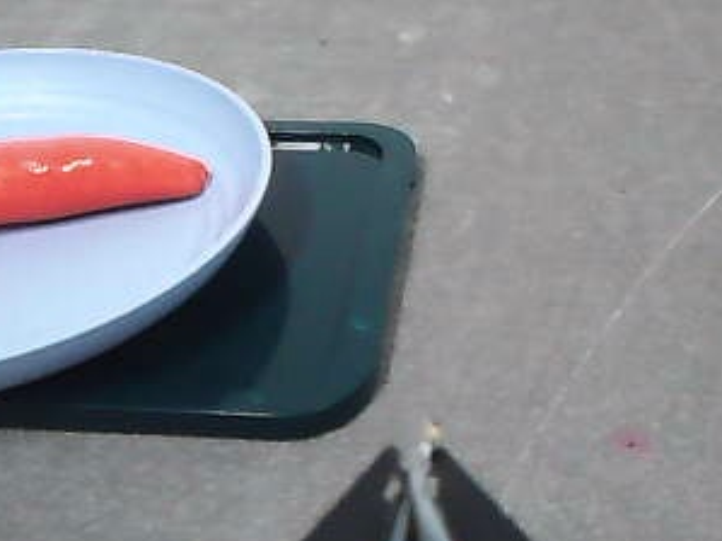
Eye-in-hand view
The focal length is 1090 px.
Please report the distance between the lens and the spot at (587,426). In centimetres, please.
29.4
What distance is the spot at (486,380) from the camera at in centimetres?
31.0
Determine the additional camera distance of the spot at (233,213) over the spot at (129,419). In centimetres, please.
5.1
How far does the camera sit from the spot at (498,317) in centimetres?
33.3
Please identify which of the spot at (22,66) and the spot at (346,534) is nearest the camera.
spot at (346,534)
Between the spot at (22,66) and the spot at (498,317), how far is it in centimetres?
21.5
